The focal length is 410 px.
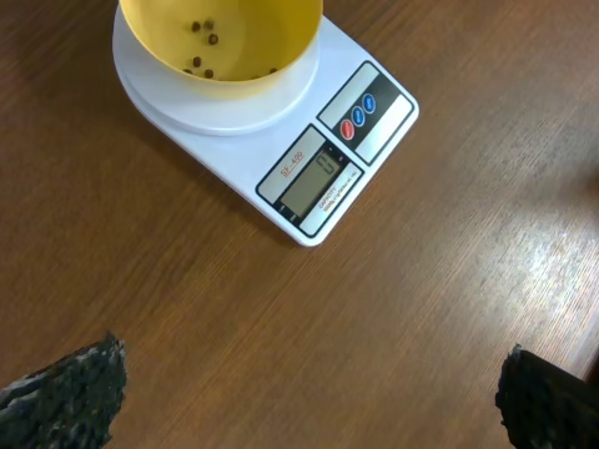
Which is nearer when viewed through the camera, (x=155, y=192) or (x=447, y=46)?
(x=155, y=192)

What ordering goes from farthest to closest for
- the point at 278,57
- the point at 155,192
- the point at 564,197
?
the point at 564,197 → the point at 155,192 → the point at 278,57

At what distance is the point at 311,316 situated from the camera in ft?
0.995

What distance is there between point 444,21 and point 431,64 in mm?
47

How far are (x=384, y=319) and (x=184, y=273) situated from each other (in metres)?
0.155

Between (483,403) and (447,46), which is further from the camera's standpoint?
(447,46)

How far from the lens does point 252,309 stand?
298 mm

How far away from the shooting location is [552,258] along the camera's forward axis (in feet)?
1.119

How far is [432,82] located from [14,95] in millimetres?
328

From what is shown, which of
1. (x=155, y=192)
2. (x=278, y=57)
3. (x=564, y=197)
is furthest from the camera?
(x=564, y=197)

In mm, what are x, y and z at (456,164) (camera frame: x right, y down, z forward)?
(135, -52, 341)

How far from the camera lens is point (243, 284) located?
0.984ft

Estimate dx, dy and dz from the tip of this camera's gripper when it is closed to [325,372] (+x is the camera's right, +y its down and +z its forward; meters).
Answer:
(0.015, 0.075, 0.203)

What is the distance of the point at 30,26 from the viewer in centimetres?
30.8

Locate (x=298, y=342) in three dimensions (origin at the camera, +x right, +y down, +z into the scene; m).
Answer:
(0.000, 0.087, 0.299)

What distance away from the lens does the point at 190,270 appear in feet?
0.972

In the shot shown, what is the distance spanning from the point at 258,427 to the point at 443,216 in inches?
8.50

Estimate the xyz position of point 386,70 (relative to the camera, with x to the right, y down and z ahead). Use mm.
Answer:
(75, -133, 346)

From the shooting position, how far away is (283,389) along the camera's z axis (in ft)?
0.958

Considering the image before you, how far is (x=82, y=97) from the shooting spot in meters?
0.305

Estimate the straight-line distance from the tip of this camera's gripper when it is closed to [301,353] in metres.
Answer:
0.212

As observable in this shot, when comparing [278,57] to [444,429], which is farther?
[444,429]

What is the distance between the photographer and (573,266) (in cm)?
34.3

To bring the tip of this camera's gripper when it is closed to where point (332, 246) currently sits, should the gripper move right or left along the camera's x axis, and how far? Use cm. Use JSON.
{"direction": "right", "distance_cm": 2.2}

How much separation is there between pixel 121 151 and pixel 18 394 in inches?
10.26

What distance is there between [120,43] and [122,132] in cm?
6.2

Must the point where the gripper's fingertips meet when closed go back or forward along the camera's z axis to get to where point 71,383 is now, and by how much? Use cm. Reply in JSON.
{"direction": "back", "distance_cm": 1.7}
